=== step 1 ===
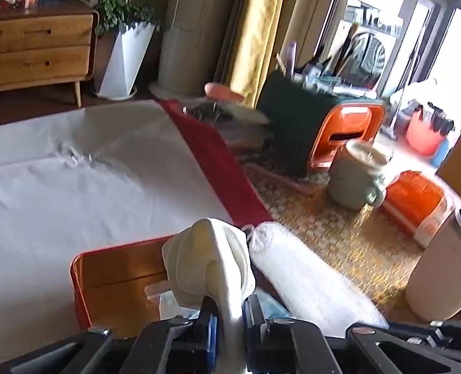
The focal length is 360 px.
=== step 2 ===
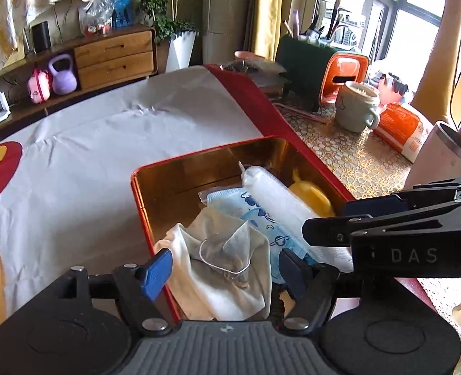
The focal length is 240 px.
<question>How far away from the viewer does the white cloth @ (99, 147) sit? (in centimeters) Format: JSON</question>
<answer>{"value_cm": 33.6}</answer>
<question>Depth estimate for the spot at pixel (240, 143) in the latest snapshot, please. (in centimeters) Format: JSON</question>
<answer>{"value_cm": 26.4}</answer>
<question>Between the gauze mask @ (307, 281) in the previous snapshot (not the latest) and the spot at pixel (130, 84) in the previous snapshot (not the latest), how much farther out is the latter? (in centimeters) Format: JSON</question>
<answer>{"value_cm": 153.7}</answer>
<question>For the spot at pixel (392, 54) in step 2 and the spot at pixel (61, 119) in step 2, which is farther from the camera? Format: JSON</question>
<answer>{"value": "spot at pixel (392, 54) in step 2"}</answer>
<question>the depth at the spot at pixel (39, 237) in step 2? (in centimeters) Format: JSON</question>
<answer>{"value_cm": 21.8}</answer>
